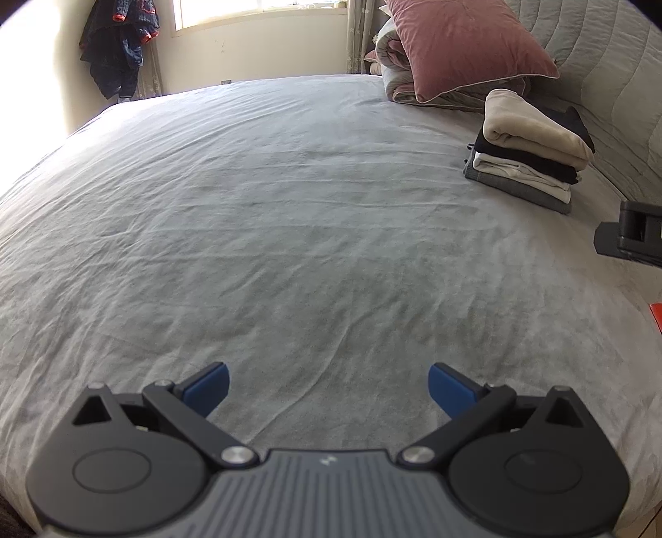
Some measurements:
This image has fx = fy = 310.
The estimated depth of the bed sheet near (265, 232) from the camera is 13 in.
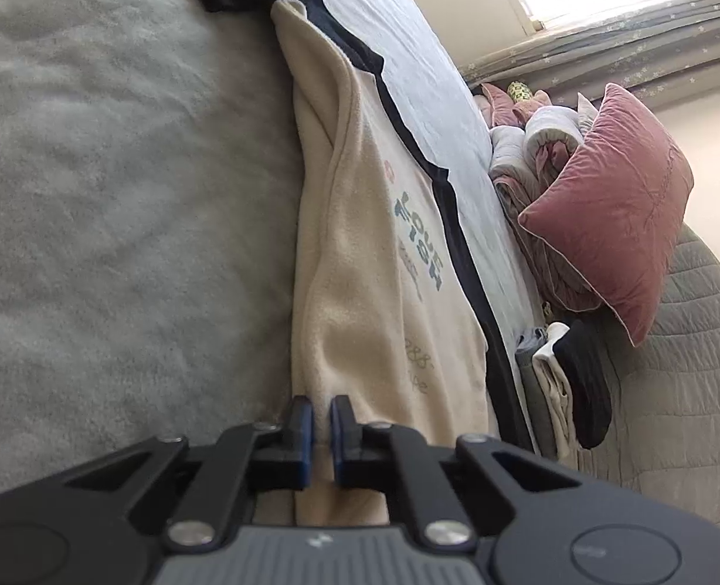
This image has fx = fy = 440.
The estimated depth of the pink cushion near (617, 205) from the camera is 33 in.
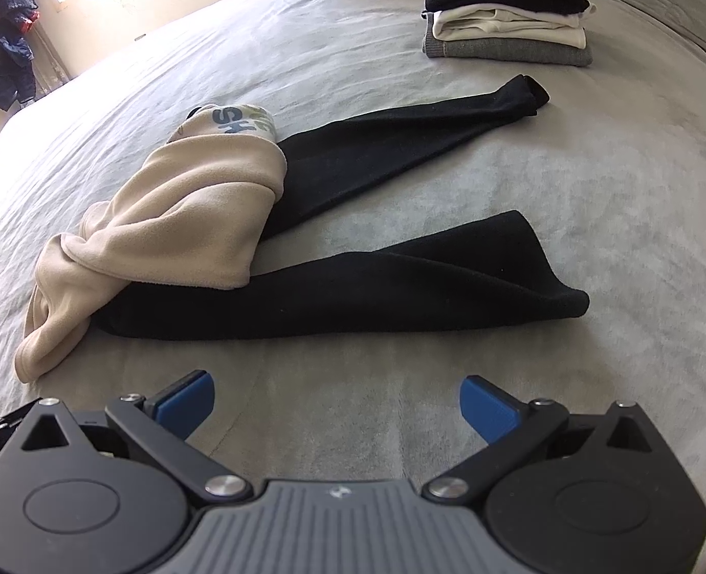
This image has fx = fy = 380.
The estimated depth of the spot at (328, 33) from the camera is 19 in.
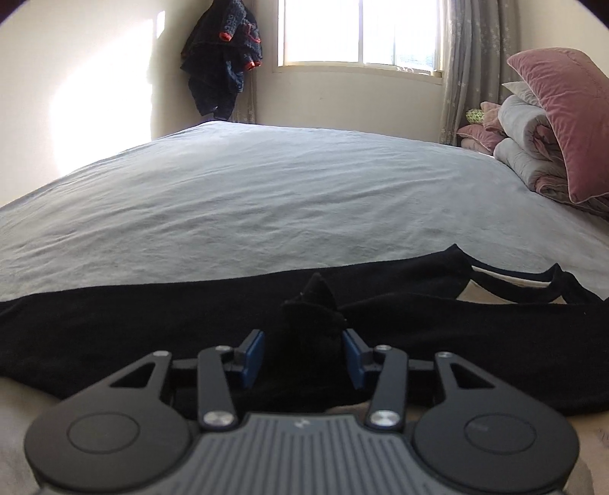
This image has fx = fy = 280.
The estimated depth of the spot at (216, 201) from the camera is 16 in.
